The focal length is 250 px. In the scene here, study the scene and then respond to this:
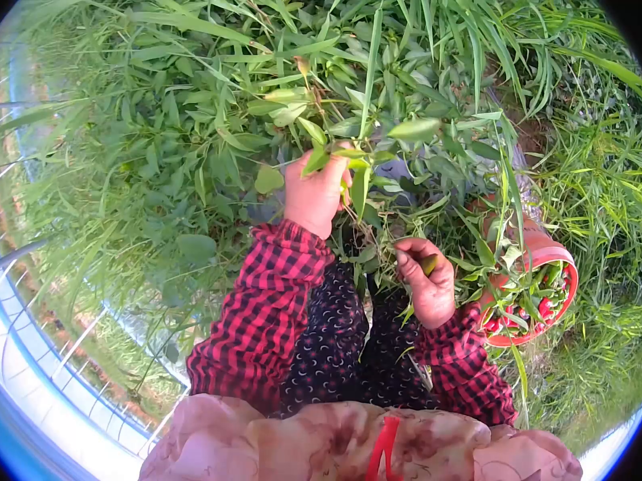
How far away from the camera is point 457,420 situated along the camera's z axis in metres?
0.175

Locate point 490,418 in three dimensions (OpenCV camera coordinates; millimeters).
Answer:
(225, 229, 198)

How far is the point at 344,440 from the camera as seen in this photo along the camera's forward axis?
0.571ft

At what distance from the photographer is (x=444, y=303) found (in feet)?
0.873

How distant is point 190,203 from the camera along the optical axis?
396 mm

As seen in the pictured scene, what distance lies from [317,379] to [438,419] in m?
0.230

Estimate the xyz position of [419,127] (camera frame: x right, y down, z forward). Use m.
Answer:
(0.094, -0.107, 0.204)

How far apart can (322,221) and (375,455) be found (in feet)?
0.701

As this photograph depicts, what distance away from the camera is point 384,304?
0.569 meters

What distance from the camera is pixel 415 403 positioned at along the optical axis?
0.359 m

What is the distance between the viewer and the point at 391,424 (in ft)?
0.454

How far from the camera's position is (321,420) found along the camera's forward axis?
7.01 inches

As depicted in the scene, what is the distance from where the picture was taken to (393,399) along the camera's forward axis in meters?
0.379

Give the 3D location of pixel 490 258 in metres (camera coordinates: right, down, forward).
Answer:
(0.266, 0.027, 0.322)
